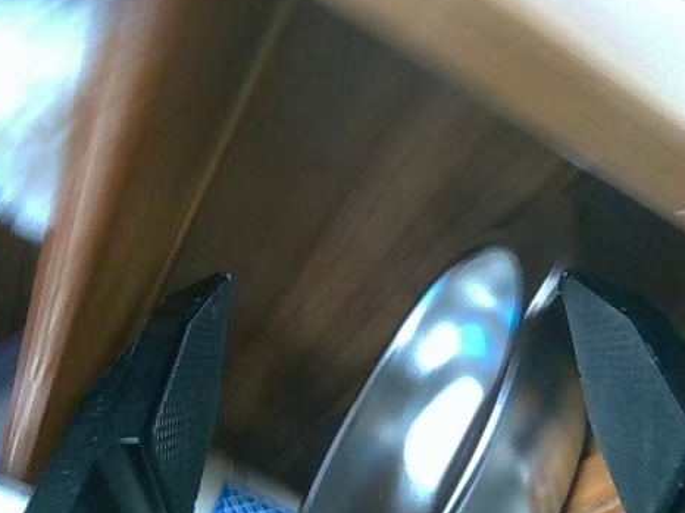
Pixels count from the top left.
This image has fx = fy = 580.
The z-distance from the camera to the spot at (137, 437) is 7.0 centimeters.
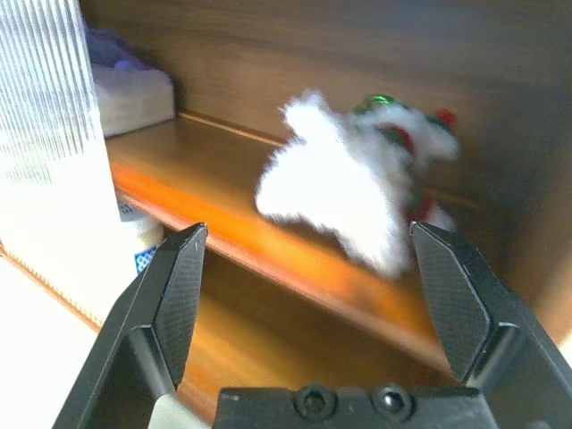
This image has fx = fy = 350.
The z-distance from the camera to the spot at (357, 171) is 18.5 centimeters.
